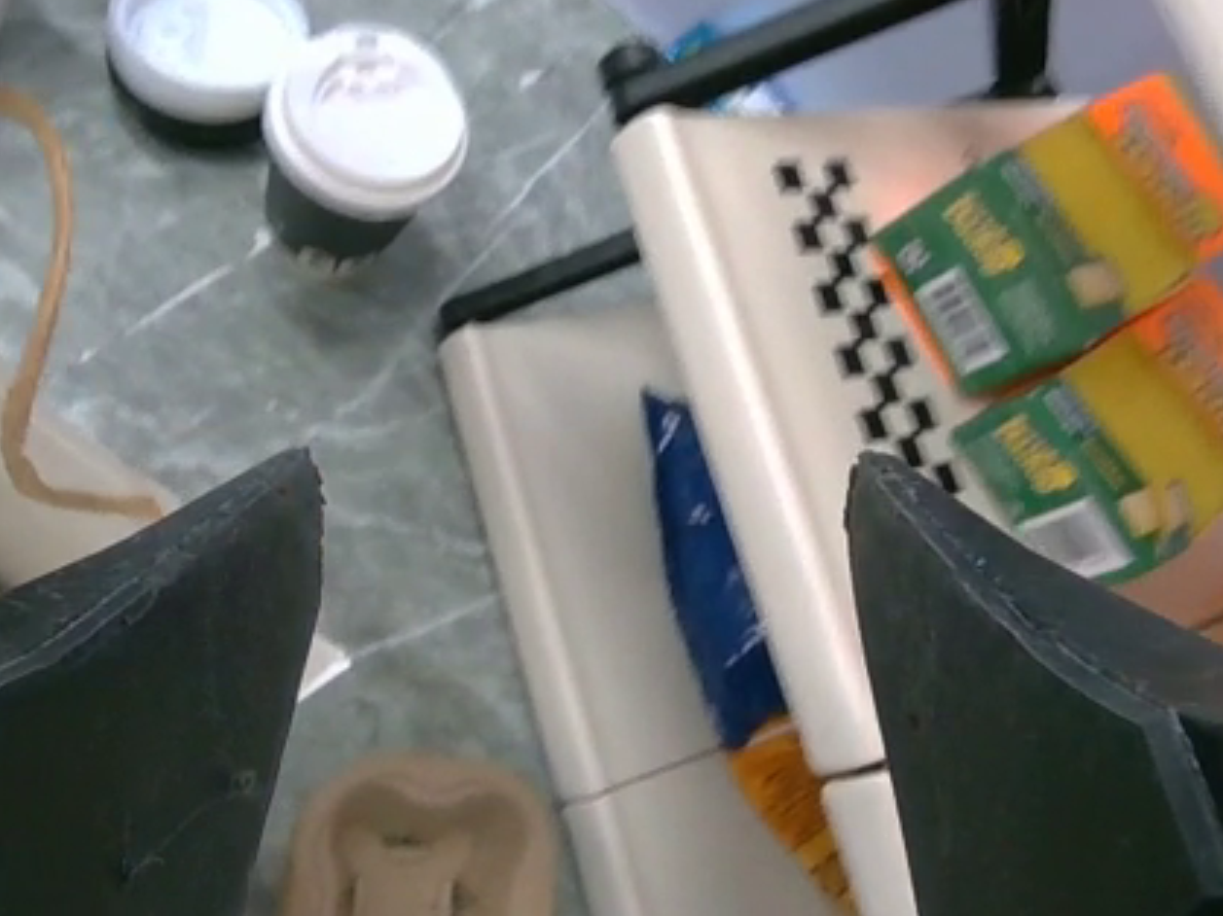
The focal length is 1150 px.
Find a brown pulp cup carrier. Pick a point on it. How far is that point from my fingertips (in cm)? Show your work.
Where the fingertips would meet: at (584, 474), depth ~ 14.9 cm
Brown pulp cup carrier: at (418, 876), depth ~ 48.1 cm
Ahead = object depth - fingertip depth = 48.1 - 14.9 = 33.2 cm
Right of the fingertips ~ -8.2 cm
Down from the fingertips ~ 21.1 cm
Total distance = sqrt(ahead**2 + right**2 + down**2) = sqrt(33.2**2 + (-8.2)**2 + 21.1**2) = 40.2 cm
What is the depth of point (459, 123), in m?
0.519
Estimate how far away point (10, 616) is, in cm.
8.9
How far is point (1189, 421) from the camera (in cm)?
39.9
